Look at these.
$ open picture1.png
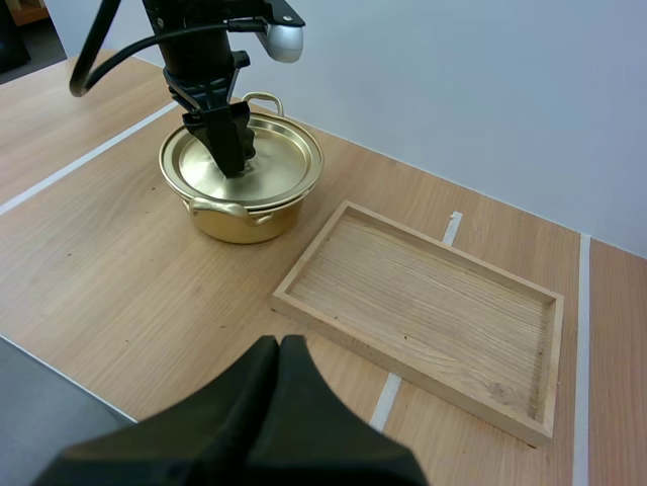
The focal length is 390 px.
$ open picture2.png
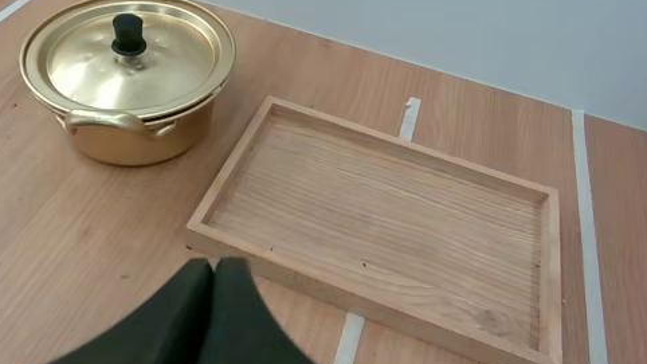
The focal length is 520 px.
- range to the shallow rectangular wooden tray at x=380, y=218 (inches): 16.1
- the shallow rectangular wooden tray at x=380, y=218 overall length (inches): 10.2
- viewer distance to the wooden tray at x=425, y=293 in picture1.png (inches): 16.0
